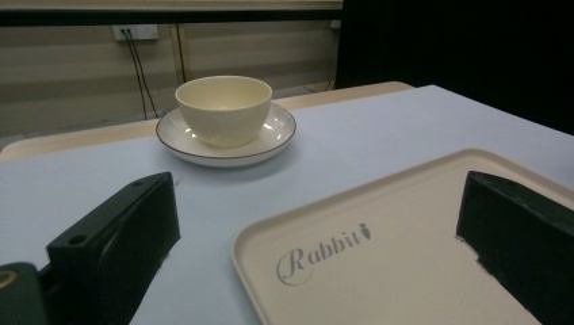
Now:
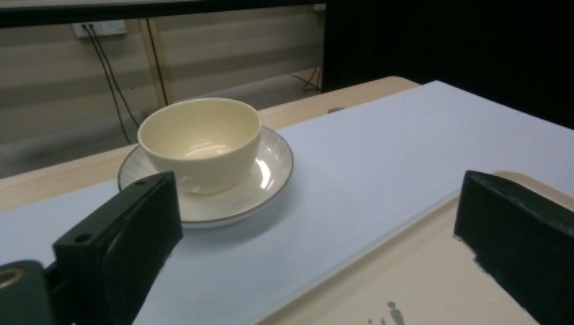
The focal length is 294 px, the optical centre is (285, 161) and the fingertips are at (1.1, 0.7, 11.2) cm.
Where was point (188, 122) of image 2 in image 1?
[213, 93]
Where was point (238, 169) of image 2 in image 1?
[249, 130]
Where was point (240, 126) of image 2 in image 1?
[253, 98]
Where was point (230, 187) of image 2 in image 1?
[242, 145]
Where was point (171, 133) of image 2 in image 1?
[199, 97]
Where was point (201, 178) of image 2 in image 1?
[220, 128]
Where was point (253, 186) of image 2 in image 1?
[261, 144]
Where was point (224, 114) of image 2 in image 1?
[241, 88]
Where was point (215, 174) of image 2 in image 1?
[231, 128]
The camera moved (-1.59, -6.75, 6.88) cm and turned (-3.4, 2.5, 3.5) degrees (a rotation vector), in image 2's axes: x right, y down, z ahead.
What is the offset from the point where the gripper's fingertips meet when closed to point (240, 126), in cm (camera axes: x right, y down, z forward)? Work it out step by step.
In image 1: (253, 98)
Lens distortion: small
Corrected for the turn = (253, 98) rotated by (3.4, -2.5, -3.5) degrees = (235, 82)
Disparity in y = 82 − 126 = -44 px
Pixels from centre = 82 − 161 = -79 px
Depth = (focal length × move down − pixels from centre × move ahead) ÷ disparity = (294 × (-6.75) − (-79) × 6.88) ÷ (-44) = (-1984.5 − (-543.52)) ÷ (-44) = -1440.98 ÷ (-44) = 32.7 cm
Right of the camera = (x − centre x) × depth ÷ focal length = (240 − 285) × 32.7 ÷ 294 = -5.0 cm
Down from the camera = (y − centre y) × depth ÷ focal length = (126 − 161) × 32.7 ÷ 294 = -3.9 cm
From the fingertips = (right, down, depth) − fingertips = (-5.0, -3.9, 32.7) − (1.1, 0.7, 11.2) = (-6.1, -4.6, 21.5) cm
Between the fingers? no
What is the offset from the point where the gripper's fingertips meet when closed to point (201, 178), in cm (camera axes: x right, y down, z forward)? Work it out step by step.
In image 1: (220, 128)
Lens distortion: small
Corrected for the turn = (220, 128) rotated by (3.4, -2.5, -3.5) degrees = (203, 114)
Disparity in y = 114 − 178 = -64 px
Pixels from centre = 114 − 161 = -47 px
Depth = (focal length × move down − pixels from centre × move ahead) ÷ disparity = (294 × (-6.75) − (-47) × 6.88) ÷ (-64) = (-1984.5 − (-323.36)) ÷ (-64) = -1661.14 ÷ (-64) = 26.0 cm
Right of the camera = (x − centre x) × depth ÷ focal length = (201 − 285) × 26.0 ÷ 294 = -7.4 cm
Down from the camera = (y − centre y) × depth ÷ focal length = (178 − 161) × 26.0 ÷ 294 = 1.5 cm
From the fingertips = (right, down, depth) − fingertips = (-7.4, 1.5, 26.0) − (1.1, 0.7, 11.2) = (-8.5, 0.8, 14.8) cm
Between the fingers? no
